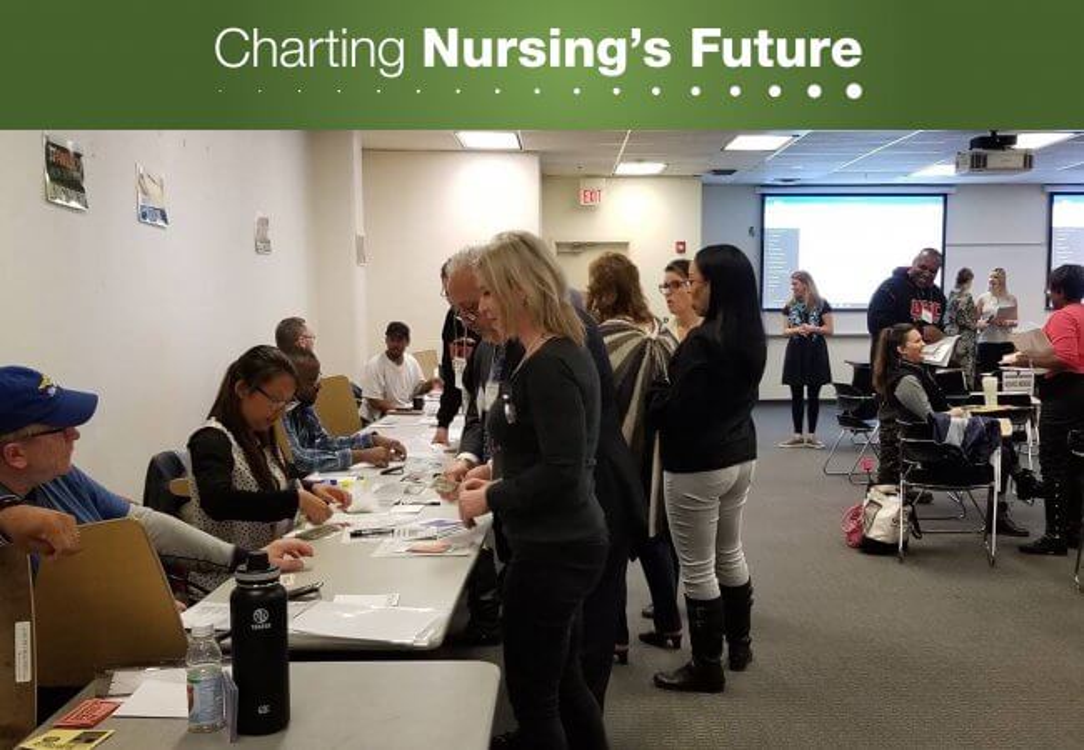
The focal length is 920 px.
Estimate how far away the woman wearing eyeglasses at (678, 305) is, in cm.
403.9
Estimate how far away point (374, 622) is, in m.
1.996
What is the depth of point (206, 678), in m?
1.481
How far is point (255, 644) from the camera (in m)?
1.433
